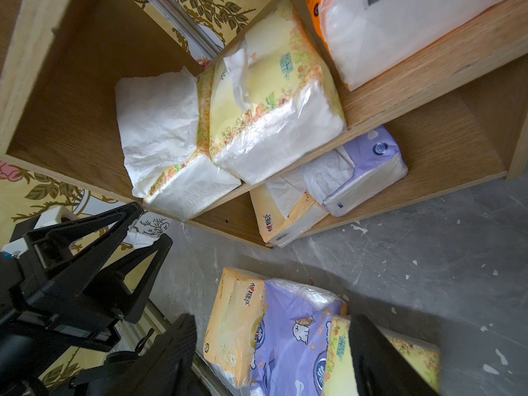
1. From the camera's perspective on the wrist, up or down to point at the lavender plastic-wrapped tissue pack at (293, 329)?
Down
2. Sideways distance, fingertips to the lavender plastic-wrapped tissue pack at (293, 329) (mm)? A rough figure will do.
Right 27 millimeters
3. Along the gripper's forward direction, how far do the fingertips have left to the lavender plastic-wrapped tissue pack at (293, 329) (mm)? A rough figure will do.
104 millimeters
